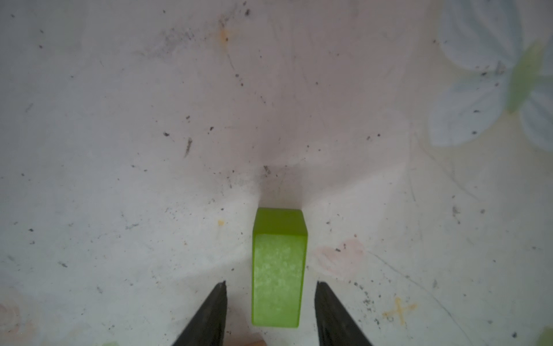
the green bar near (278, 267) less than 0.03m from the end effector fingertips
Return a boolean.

true

